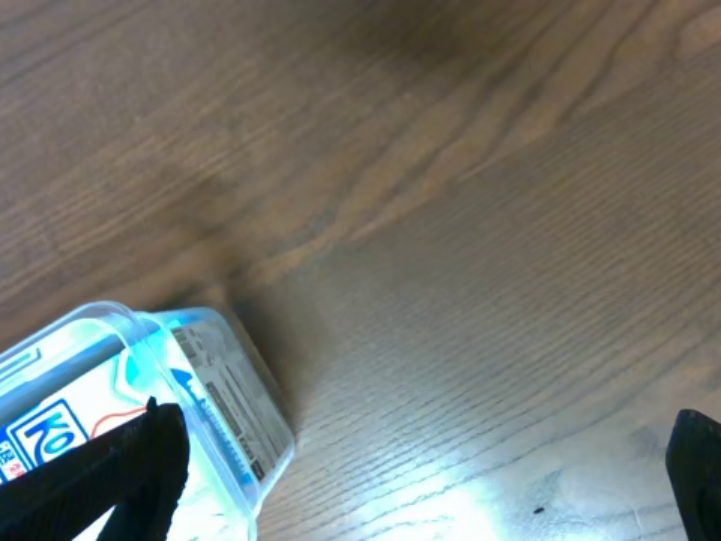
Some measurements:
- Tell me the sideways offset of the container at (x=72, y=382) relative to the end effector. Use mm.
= left: 206
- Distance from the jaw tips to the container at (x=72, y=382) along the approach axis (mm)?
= 154
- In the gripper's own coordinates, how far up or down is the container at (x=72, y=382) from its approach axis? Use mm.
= down: 105
